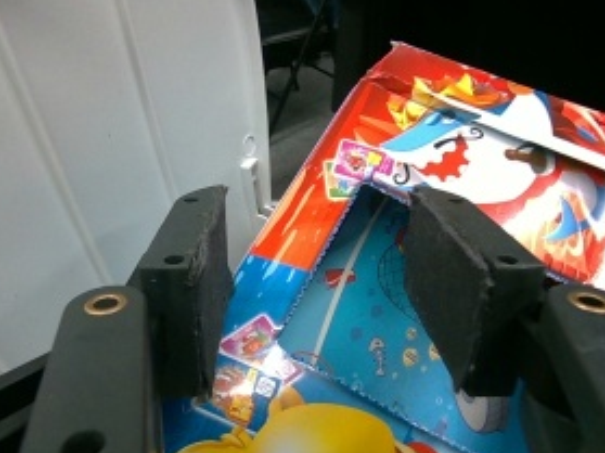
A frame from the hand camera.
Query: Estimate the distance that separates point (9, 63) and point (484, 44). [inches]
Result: about 57.9 inches
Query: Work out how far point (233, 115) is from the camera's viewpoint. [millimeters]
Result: about 162 millimeters
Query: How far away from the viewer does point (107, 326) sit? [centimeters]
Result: about 6.7 centimeters
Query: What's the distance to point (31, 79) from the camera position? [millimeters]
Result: about 93 millimeters
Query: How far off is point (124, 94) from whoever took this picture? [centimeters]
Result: about 11.7 centimeters
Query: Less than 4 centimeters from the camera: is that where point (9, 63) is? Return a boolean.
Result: false
